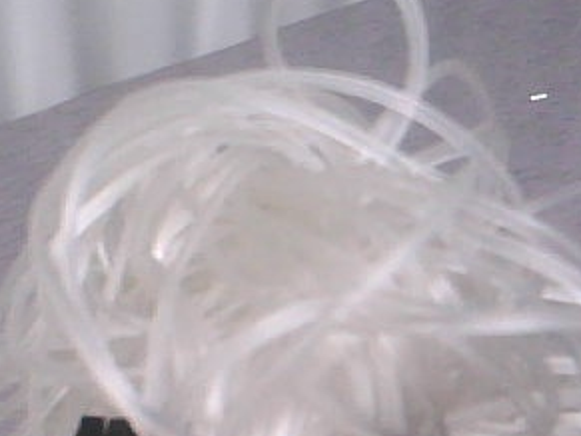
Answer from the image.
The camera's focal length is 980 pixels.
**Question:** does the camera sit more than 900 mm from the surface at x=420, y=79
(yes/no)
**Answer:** no

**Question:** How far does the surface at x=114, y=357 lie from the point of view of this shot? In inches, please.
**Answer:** Looks like 4.4 in.

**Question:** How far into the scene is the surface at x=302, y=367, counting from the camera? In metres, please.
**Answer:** Its depth is about 0.104 m.

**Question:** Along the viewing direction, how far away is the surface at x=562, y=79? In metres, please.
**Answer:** It's roughly 0.650 m from the lens.

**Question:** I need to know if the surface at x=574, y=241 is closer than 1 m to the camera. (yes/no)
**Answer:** yes

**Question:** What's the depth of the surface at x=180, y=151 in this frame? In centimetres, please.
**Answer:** Depth: 12.8 cm.

